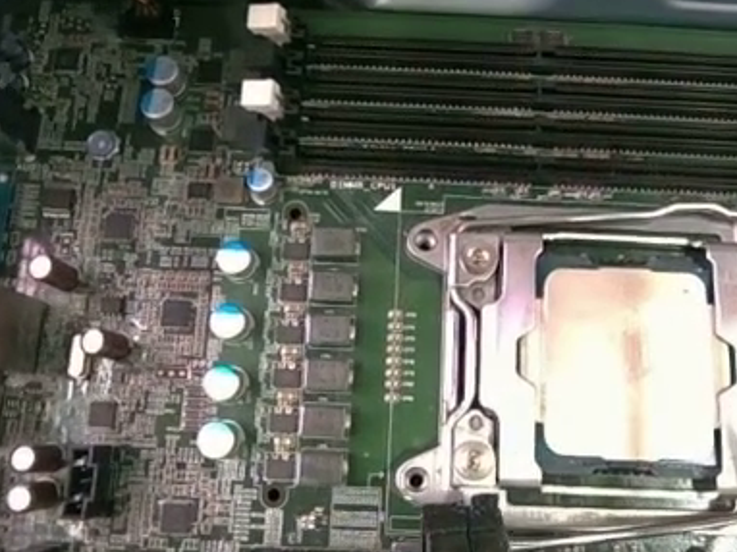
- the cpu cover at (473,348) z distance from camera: 17.7 centimeters
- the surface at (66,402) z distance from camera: 18.2 centimeters
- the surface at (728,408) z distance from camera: 17.0 centimeters
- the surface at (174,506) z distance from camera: 17.7 centimeters
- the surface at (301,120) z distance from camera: 18.7 centimeters
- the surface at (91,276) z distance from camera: 18.8 centimeters
